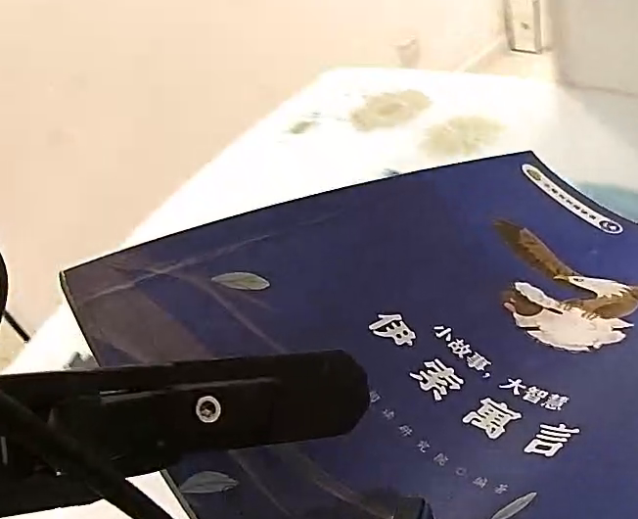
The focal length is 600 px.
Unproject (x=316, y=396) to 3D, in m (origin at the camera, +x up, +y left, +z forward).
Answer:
(-0.030, 0.001, 0.134)

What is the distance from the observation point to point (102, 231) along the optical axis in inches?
57.43

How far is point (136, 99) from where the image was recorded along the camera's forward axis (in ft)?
4.70

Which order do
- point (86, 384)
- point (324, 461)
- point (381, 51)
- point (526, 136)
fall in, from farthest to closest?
point (381, 51), point (526, 136), point (324, 461), point (86, 384)

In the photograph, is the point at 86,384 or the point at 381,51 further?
the point at 381,51

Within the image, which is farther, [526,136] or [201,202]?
[201,202]

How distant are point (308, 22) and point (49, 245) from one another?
0.96 m

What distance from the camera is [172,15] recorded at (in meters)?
1.43

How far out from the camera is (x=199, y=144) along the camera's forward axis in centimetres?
159.8

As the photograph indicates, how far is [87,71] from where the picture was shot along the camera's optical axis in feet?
4.34

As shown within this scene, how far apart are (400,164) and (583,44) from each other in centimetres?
20.8

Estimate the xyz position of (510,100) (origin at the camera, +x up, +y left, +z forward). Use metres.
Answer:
(0.162, -0.179, 0.561)

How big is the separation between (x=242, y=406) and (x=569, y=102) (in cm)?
49.9

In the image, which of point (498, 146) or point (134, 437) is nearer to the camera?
point (134, 437)

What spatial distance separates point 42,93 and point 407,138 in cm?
105.6

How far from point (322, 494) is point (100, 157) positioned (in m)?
1.41

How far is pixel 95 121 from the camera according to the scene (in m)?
1.37

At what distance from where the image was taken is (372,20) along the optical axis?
191.8 cm

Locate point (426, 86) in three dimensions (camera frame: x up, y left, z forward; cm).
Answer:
(19.4, -10.9, 64.5)

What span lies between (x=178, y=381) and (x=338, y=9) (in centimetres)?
186.3

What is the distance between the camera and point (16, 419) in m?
0.11

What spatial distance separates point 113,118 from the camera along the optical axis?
4.601ft

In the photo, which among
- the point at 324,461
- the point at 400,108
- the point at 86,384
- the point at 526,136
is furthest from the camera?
the point at 400,108
